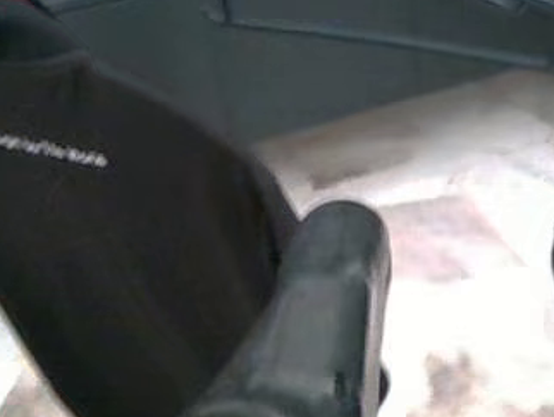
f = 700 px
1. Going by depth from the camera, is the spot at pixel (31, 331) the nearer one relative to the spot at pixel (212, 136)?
No.
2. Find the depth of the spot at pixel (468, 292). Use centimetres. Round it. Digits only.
113
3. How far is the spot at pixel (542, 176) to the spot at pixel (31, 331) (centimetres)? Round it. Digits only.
96
